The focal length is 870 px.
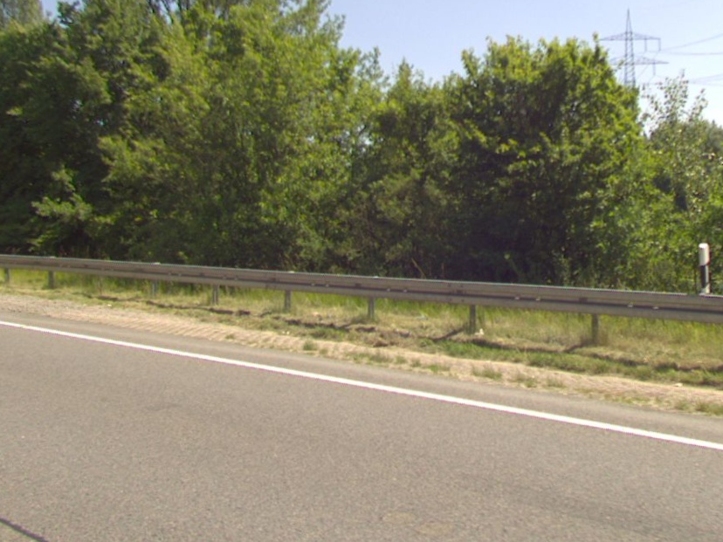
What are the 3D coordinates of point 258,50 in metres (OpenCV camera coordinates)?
(-2.55, -5.43, 21.95)

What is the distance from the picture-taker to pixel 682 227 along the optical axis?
14683mm

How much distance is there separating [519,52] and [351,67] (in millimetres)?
6636

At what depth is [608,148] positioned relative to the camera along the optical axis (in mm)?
15459

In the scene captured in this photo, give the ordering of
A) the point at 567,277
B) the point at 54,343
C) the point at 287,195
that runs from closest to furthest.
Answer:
the point at 54,343, the point at 567,277, the point at 287,195

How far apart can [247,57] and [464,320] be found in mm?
13082

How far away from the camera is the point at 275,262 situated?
72.4 ft

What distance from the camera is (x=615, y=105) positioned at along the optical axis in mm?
16960

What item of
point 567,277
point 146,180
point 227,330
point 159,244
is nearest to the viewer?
point 227,330

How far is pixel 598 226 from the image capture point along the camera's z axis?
17622 millimetres

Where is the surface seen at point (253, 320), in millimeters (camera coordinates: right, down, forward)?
(-1711, 771, 14403)

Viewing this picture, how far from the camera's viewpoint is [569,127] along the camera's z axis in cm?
1764

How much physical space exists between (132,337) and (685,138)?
32.0 feet

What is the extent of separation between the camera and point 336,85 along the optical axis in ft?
78.4

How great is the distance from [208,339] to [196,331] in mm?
1592

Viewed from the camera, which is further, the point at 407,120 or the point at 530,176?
the point at 407,120

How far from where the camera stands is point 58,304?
57.9 ft

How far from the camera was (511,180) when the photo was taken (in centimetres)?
1701

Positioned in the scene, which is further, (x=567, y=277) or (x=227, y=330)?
(x=567, y=277)

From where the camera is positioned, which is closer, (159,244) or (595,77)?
(595,77)

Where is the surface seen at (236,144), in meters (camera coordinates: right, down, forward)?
(-3.69, -3.69, 26.12)

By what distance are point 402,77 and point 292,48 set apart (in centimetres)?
494

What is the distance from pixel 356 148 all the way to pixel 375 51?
2996mm
